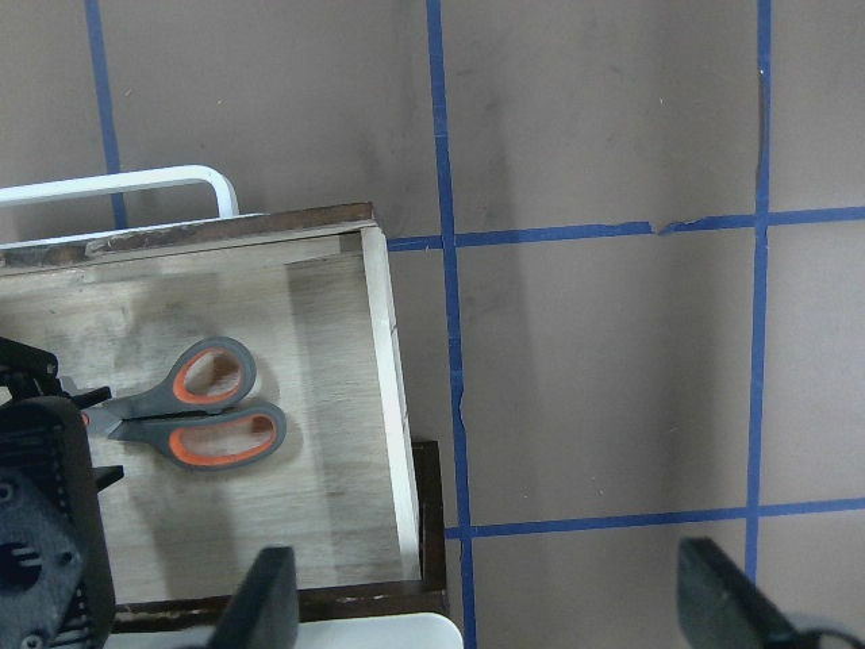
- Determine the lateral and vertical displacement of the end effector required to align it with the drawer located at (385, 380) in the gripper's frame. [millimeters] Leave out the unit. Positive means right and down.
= [-39, -13]
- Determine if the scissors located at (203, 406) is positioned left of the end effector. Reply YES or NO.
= YES
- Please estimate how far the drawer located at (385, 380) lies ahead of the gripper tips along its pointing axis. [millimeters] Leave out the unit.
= 171
